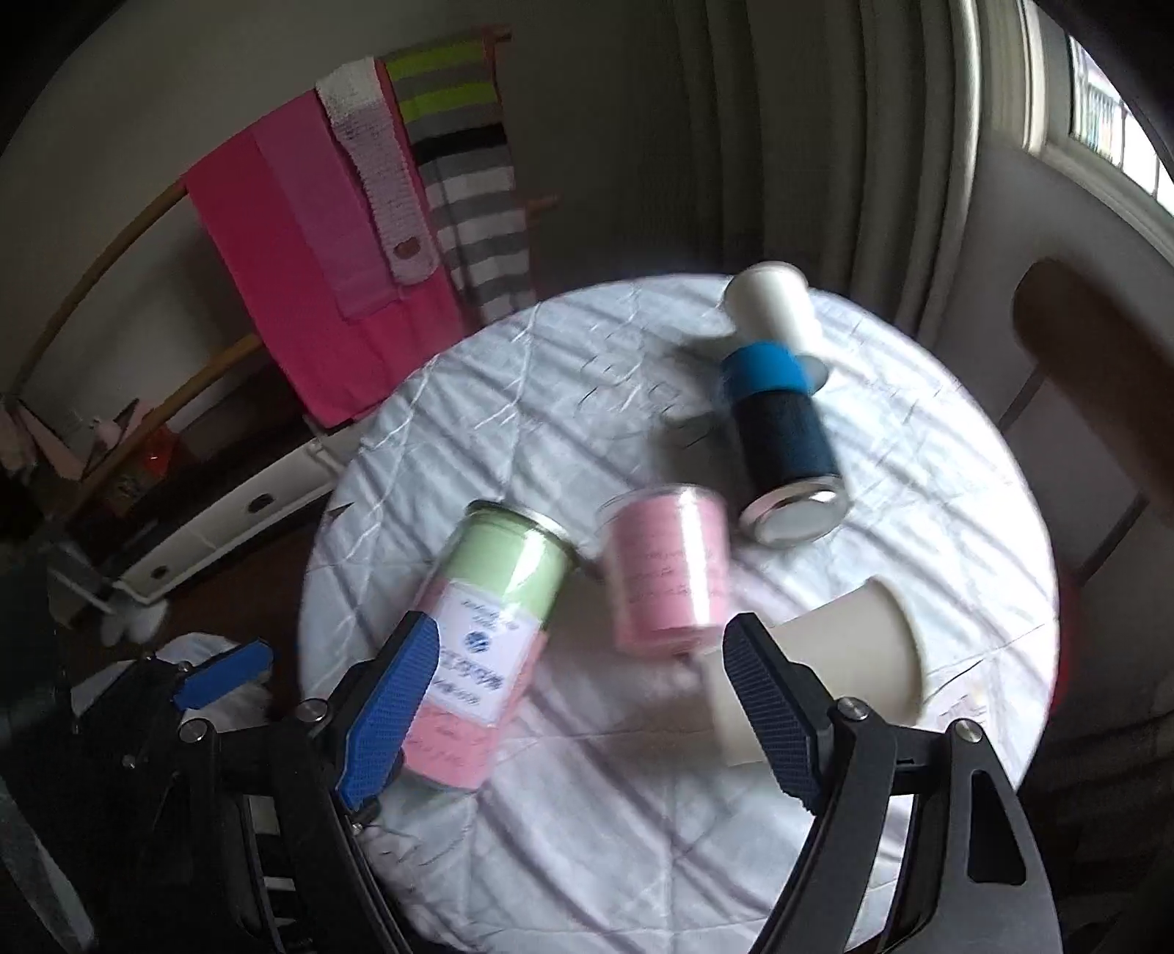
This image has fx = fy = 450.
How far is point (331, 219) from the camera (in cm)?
70.9
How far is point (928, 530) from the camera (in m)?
0.218
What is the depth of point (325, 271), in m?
0.780
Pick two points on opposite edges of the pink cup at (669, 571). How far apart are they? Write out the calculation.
Physical size ≈ 5.9 cm
Edge pixels: (604, 576), (729, 567)
Size in pixels = √((729 − 604)² + (576 − 567)²) = 125 px
